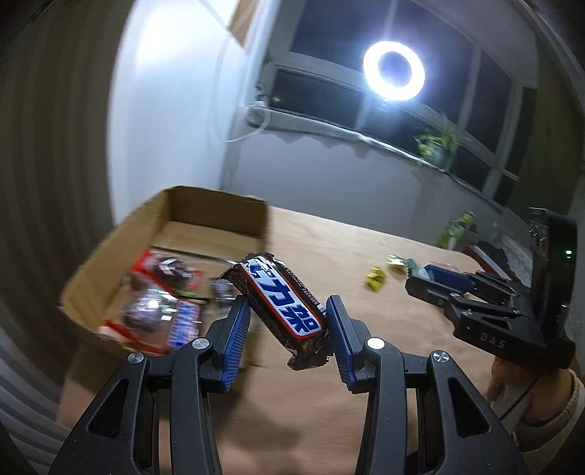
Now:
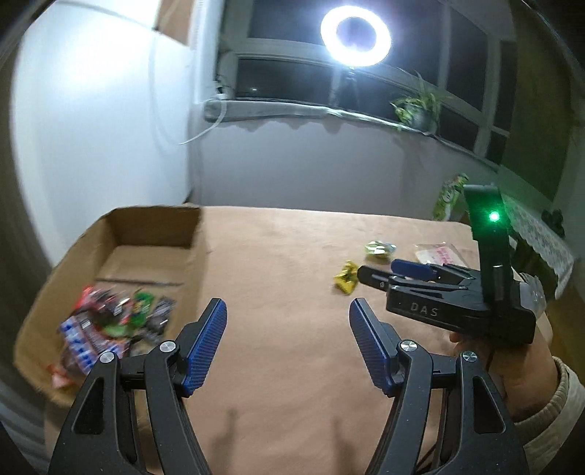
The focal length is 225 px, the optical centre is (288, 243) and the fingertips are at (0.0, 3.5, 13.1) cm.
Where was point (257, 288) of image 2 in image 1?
[300, 277]
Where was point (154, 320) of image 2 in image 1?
[221, 291]
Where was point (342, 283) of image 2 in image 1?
[371, 282]
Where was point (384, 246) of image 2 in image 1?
[402, 260]
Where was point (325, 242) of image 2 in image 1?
[355, 249]
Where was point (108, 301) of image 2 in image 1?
[175, 266]
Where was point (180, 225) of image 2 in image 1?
[244, 213]
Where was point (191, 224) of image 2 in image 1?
[256, 214]
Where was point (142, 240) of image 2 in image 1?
[199, 220]
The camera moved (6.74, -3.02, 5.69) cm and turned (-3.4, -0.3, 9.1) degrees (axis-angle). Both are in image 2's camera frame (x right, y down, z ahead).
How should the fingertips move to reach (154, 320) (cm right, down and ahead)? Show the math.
Same point in image 1: (221, 291)
Lens distortion: too large to triangulate
Depth: about 18.7 cm
Right of the camera: about -13.3 cm
Down from the camera: about 7.7 cm
From the fingertips = (right, down, depth) - fingertips = (-13.3, 7.7, 18.7) - (0.0, 3.5, 13.1) = (-13.3, 4.2, 5.6) cm
Between the fingers? no
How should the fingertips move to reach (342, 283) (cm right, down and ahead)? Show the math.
Same point in image 1: (371, 282)
Lens distortion: too large to triangulate
Depth: about 26.9 cm
Right of the camera: about 6.7 cm
Down from the camera: about 4.9 cm
From the fingertips = (right, down, depth) - fingertips = (6.7, 4.9, 26.9) - (0.0, 3.5, 13.1) = (6.7, 1.4, 13.8) cm
Between the fingers? no
